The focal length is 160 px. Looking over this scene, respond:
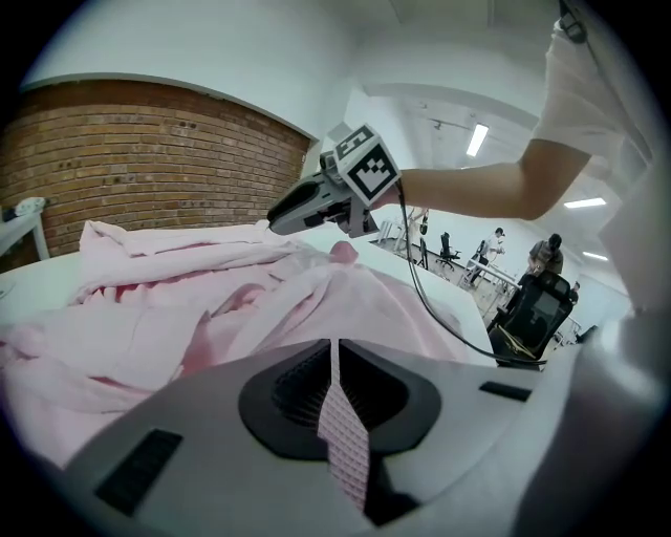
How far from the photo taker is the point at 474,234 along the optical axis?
423.9cm

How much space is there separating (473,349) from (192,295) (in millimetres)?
396

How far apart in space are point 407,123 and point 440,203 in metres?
4.066

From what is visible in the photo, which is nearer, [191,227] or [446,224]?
[191,227]

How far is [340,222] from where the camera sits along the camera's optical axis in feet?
0.822

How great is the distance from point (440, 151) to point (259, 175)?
4.966 meters

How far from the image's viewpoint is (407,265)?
511 millimetres

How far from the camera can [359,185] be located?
175 mm

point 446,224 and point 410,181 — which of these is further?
point 446,224

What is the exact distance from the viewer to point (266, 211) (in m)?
1.407

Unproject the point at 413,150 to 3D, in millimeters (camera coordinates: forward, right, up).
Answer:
(3589, 2160, 3128)

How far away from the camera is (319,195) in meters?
0.208

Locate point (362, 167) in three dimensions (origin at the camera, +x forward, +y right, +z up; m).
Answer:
(0.161, 0.030, 0.108)

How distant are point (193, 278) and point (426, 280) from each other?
0.527 m

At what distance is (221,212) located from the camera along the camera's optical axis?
1.061m

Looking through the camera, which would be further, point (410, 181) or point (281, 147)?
point (281, 147)

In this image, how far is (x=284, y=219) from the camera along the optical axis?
0.694ft
